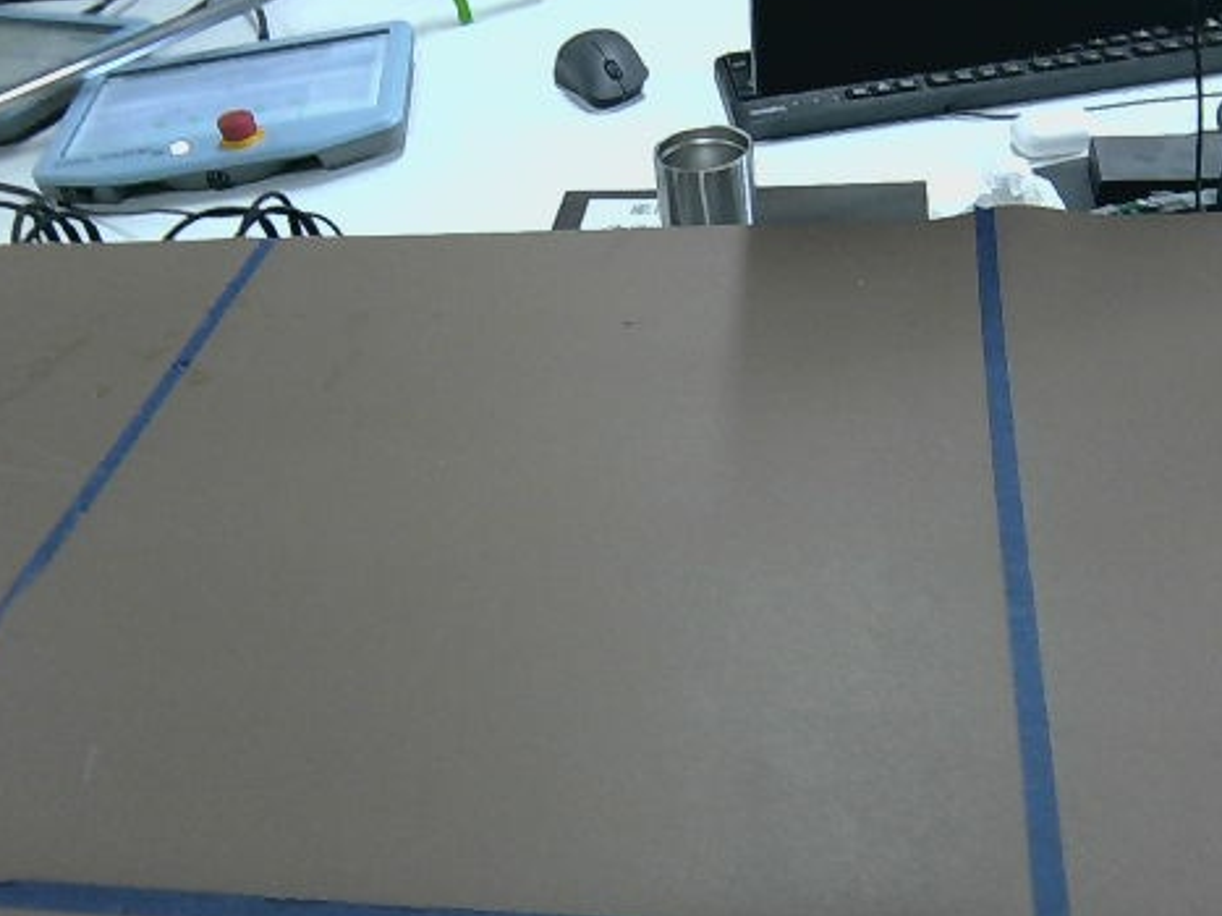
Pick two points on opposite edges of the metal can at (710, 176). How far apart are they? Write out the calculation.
True size: about 5.4 cm
Opposite edges: (655, 176), (752, 176)
Size in the image = 752 - 655 = 97 px
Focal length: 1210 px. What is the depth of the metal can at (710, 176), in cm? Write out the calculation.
Depth = focal length * true size / size in the image = 1210 * 5.4 / 97 = 67.4 cm
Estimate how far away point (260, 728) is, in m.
0.423
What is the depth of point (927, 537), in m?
0.464
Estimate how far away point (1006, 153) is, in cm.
87.7
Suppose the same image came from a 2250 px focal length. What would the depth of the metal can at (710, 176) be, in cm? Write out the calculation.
Depth = focal length * true size / size in the image = 2250 * 5.4 / 97 = 125.3 cm
